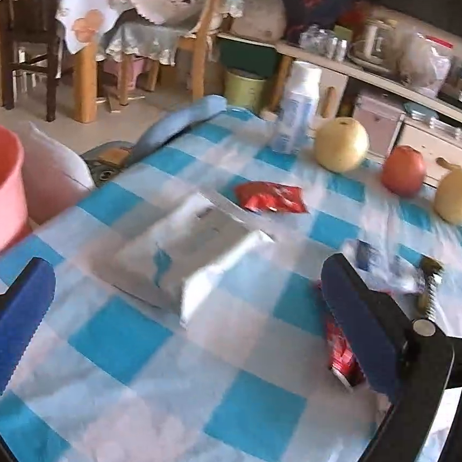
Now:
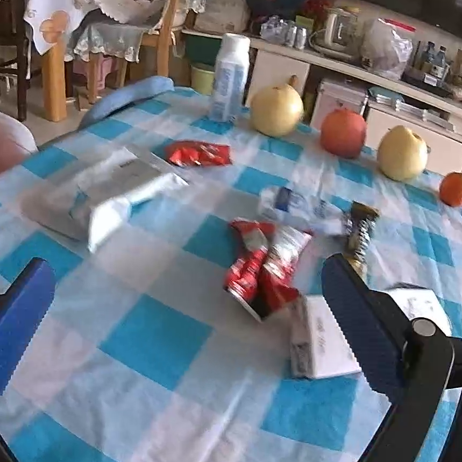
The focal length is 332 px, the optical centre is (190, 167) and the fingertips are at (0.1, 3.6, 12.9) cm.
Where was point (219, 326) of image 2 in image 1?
[312, 397]
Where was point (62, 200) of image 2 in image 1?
[140, 260]
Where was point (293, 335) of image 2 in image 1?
[379, 401]
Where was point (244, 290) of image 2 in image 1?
[344, 368]
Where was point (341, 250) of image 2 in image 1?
[411, 307]
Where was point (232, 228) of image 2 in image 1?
[317, 288]
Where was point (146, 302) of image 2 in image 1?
[244, 378]
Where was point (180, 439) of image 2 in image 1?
out of view
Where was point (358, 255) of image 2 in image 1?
[428, 315]
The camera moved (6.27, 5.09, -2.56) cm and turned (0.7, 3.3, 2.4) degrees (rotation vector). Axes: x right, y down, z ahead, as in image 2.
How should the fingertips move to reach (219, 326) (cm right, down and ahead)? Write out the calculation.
In image 1: (312, 397)
Lens distortion: too large to triangulate
Estimated depth: about 20.7 cm
Right of the camera: about 2.0 cm
Down from the camera: about 10.9 cm
From the fingertips = (right, down, depth) - fingertips = (2.0, 10.9, 20.7) - (0.1, 3.6, 12.9) = (1.9, 7.3, 7.8) cm
Would closing now pinch that exact spot? no
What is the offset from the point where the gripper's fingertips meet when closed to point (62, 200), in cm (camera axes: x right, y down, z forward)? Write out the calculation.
In image 1: (140, 260)
Lens distortion: small
With the camera's turn undone = (140, 260) rotated by (-0.7, -3.3, -2.4) degrees = (124, 268)
Parallax in y = 268 - 200 = 68 px
Pixels from centre = 268 - 167 = 101 px
Depth = (focal length * move down - pixels from centre * move ahead) / parallax = (332 * 5.09 - 101 * (-2.56)) / 68 = (1689.88 - (-258.56)) / 68 = 1948.44 / 68 = 28.7 cm
Right of the camera: about -11.7 cm
Down from the camera: about 3.0 cm
From the fingertips = (right, down, depth) - fingertips = (-11.7, 3.0, 28.7) - (0.1, 3.6, 12.9) = (-11.8, -0.6, 15.8) cm
Would closing now pinch that exact spot? no
